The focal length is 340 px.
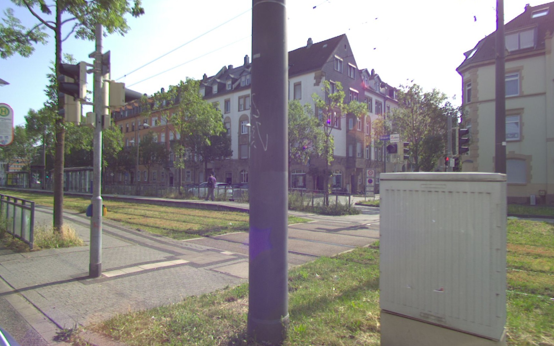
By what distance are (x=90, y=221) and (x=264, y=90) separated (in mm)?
10592

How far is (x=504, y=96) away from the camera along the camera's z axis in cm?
1164

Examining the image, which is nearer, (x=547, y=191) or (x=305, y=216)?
(x=305, y=216)

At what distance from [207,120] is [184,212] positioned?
6.80 meters

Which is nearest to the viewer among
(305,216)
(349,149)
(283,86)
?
(283,86)

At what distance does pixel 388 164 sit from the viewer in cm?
5522

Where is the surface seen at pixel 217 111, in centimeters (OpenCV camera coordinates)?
(-419, -420, 2396)

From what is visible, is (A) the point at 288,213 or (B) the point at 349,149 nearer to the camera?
(A) the point at 288,213

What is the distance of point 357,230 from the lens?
11.1 metres

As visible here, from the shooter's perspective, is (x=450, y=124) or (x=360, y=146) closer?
(x=450, y=124)

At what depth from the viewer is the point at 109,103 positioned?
5.37 m

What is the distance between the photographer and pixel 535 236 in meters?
9.30

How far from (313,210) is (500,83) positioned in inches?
354

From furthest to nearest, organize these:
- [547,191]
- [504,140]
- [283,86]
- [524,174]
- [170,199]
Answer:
[547,191] > [170,199] > [504,140] > [283,86] > [524,174]

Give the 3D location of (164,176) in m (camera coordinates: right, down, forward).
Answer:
(-25.69, 0.68, 77.49)

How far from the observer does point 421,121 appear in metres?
24.2

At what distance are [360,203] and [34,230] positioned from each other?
892 inches

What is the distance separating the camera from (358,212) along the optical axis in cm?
1588

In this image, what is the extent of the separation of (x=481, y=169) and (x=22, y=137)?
57.5m

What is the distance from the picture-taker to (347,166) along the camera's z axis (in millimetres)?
45062

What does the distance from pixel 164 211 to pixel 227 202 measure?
170 inches

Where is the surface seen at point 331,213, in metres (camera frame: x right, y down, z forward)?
(2.43, 1.79, 15.29)

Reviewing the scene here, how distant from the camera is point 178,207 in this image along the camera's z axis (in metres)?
19.7
